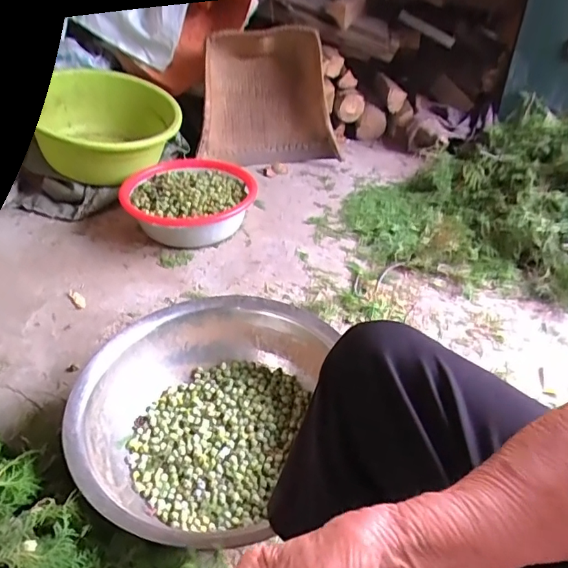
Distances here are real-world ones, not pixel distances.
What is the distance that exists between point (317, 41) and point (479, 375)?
1287mm

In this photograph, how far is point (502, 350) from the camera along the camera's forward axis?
3.368 feet

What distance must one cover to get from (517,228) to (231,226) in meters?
0.73

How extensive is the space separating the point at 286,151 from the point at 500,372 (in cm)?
99.1

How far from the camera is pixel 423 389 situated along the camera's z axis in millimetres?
421

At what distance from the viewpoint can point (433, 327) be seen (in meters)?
1.09

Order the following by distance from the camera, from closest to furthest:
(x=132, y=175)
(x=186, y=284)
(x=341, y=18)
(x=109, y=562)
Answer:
(x=109, y=562), (x=186, y=284), (x=132, y=175), (x=341, y=18)

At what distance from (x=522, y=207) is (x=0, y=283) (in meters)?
1.29

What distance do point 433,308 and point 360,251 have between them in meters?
0.25

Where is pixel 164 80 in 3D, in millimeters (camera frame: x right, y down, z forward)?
(-379, -647, 1552)

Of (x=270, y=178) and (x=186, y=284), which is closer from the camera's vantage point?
(x=186, y=284)

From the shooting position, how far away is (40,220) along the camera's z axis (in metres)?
1.33

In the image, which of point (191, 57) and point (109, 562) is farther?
point (191, 57)

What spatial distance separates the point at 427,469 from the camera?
0.42 metres

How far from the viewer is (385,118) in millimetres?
1739

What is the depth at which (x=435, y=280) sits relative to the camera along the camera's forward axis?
3.878 ft

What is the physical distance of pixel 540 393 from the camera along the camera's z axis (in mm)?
933

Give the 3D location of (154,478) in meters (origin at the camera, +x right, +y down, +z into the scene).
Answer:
(-0.206, 0.310, 0.778)

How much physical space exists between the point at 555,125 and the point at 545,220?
0.40 m

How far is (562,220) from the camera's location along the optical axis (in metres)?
1.23

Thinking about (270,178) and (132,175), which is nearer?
(132,175)

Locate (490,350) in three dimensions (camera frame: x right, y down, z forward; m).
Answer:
(0.434, 0.140, 1.029)

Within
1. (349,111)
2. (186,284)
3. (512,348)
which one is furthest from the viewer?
(349,111)
